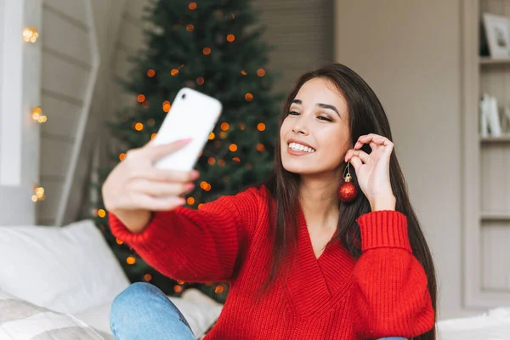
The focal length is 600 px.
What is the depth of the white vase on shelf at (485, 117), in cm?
357.0
